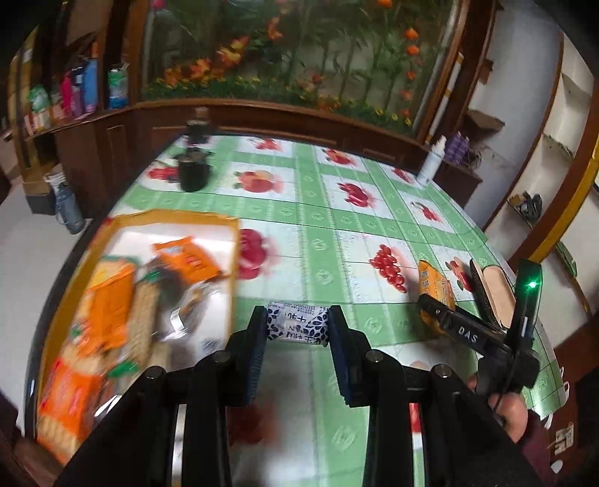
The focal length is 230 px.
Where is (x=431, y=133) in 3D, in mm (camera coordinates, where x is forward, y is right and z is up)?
(1249, 935, 825)

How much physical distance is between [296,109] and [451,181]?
113.6 cm

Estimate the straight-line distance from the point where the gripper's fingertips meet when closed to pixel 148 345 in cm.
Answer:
12.7

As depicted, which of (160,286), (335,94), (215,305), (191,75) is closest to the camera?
(160,286)

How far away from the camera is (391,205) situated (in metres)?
0.474

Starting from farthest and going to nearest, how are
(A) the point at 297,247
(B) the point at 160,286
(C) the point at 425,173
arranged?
(C) the point at 425,173, (A) the point at 297,247, (B) the point at 160,286

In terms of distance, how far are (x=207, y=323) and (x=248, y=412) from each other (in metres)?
0.097

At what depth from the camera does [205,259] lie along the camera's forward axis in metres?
0.232

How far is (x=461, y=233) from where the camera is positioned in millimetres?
477

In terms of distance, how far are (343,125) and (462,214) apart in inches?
36.18

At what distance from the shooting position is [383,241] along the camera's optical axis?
0.373 metres

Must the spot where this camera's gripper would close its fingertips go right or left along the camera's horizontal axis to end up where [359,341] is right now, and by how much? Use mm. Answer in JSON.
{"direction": "right", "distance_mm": 25}

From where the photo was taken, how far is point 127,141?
98.2cm

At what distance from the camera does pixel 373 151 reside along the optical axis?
128.3cm

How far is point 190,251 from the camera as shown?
9.00 inches

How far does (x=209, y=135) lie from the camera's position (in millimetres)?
549

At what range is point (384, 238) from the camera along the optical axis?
381 millimetres

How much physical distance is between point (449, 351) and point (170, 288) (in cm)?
35.3

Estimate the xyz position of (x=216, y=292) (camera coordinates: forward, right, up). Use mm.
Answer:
(239, -89, -45)

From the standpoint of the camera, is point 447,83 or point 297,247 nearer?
point 297,247

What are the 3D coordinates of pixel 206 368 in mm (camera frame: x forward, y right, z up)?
(66, -31, -39)

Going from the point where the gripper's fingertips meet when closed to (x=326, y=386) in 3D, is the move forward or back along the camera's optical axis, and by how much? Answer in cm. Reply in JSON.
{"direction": "forward", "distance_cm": 6.5}

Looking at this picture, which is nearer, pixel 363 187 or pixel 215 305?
pixel 215 305

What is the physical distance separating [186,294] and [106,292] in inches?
3.29

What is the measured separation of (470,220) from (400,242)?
295 mm

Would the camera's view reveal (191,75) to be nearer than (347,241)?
No

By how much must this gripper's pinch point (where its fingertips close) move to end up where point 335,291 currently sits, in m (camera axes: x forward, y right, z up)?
(0.150, 0.047, -0.014)
